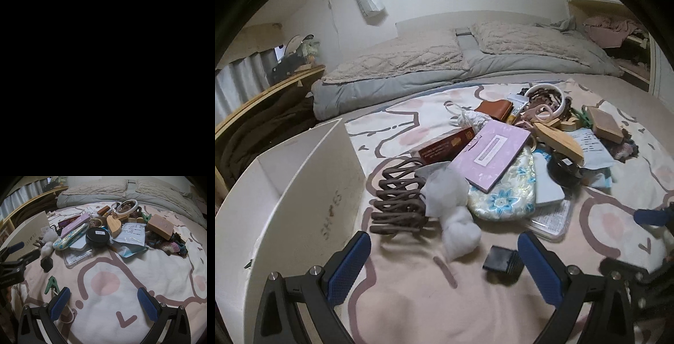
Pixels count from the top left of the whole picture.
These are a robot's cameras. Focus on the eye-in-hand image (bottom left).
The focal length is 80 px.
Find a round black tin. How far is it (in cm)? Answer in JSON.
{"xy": [98, 236], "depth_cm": 14.6}
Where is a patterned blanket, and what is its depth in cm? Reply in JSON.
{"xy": [106, 305], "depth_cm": 10.0}
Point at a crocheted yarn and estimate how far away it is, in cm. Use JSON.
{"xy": [171, 247], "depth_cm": 12.9}
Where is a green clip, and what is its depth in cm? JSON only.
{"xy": [51, 284], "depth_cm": 10.8}
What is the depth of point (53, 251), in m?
0.18
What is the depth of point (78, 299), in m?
0.11
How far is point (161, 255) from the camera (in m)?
0.14
